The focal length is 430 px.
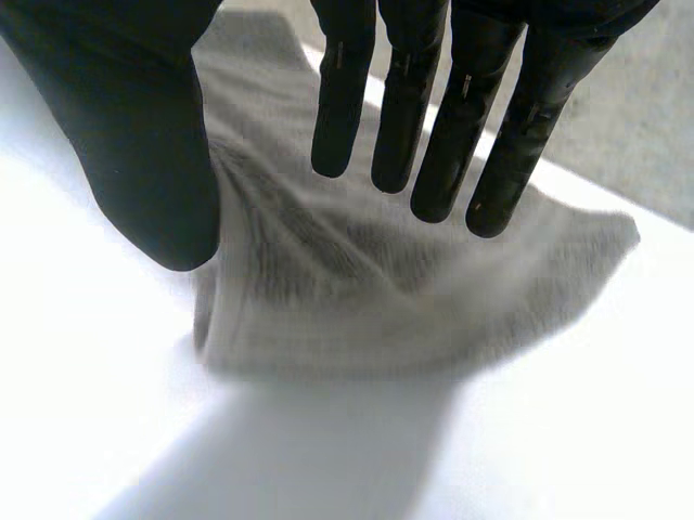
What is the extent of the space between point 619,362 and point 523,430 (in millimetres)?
121

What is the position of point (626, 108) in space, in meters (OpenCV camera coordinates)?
(0.348, -0.181, 0.519)

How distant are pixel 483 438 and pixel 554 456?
0.047 meters

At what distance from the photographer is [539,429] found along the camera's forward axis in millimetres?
278

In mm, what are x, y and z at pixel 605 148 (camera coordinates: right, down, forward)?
(338, -139, 545)

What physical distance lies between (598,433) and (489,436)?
0.270 feet

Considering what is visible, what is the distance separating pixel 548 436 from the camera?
27.7 cm

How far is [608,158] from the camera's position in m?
0.546

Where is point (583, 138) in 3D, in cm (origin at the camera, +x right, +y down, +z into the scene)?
(31.4, -15.5, 55.3)

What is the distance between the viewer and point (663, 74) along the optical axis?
1.611ft

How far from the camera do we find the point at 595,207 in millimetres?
505

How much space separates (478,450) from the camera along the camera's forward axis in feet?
0.861

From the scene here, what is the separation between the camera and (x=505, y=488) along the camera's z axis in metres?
0.250

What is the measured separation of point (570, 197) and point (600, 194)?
0.214 feet

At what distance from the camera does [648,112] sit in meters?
0.509

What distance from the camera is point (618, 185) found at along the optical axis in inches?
21.67

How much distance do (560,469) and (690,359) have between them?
0.189 m
